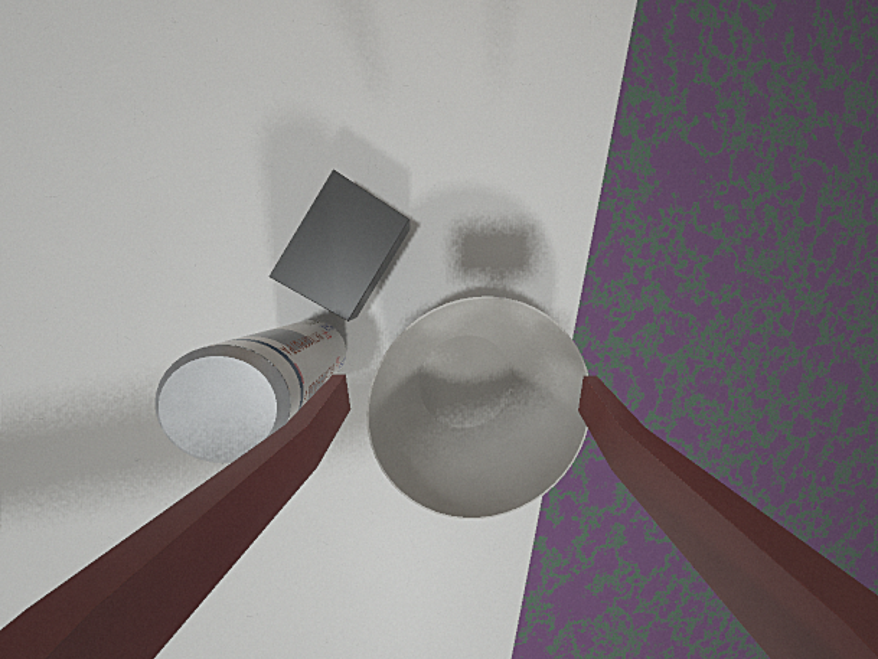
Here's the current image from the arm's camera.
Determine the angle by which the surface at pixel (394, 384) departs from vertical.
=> About 29 deg.
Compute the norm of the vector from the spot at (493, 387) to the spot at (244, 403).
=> About 196 mm.
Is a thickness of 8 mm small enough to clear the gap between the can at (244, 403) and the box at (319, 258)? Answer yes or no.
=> Yes.
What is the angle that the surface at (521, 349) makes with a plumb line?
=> About 35 deg.
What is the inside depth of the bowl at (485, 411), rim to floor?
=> About 71 mm.
